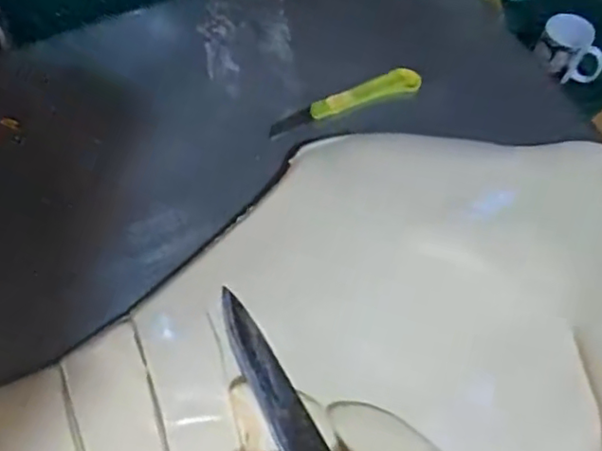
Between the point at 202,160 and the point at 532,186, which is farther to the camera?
the point at 202,160

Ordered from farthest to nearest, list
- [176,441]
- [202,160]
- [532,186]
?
[202,160] > [532,186] > [176,441]

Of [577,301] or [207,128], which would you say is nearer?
[577,301]

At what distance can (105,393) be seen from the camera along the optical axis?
1.729 feet

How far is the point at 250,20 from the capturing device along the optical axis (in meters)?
0.746

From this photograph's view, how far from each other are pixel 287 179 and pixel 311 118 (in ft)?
0.354

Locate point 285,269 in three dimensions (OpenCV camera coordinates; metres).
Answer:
(-0.015, 0.044, 0.606)

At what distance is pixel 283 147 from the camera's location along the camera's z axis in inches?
26.57

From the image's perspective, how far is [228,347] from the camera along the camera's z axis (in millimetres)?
542

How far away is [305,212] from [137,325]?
19.8cm

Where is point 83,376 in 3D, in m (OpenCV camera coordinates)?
(-0.192, 0.133, 0.532)

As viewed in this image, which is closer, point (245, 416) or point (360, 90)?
point (245, 416)

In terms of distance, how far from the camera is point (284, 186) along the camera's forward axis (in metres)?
0.617

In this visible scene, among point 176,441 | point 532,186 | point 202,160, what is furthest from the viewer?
point 202,160

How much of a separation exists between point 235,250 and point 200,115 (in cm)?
18.6

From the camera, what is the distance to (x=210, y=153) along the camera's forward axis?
67.7cm

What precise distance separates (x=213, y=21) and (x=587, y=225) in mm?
487

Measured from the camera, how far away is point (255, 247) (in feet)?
1.968

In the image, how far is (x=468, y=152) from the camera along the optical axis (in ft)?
2.046

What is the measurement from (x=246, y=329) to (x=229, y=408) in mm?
70

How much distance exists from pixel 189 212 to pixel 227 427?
247 mm

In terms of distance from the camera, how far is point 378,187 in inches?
24.74

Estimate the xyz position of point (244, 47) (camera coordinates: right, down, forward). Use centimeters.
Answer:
(-6.8, -21.4, 72.5)
